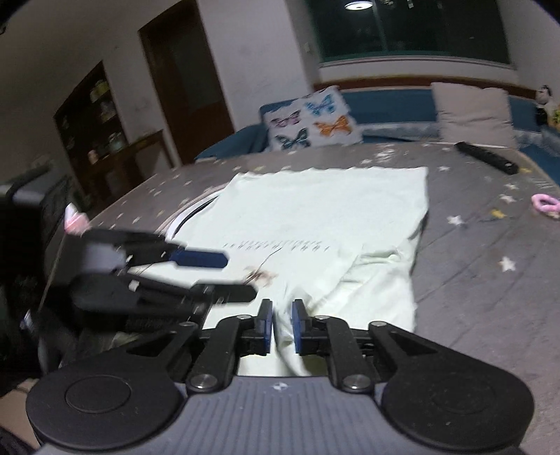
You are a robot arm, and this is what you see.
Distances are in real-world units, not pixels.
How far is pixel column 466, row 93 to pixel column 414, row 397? 191.1 centimeters
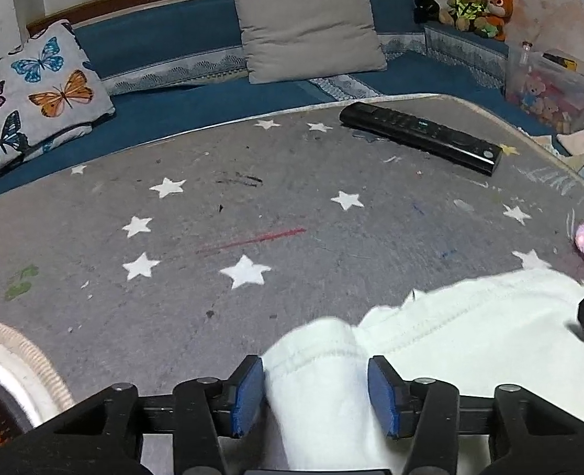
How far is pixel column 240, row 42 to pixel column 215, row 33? 11.4 centimeters
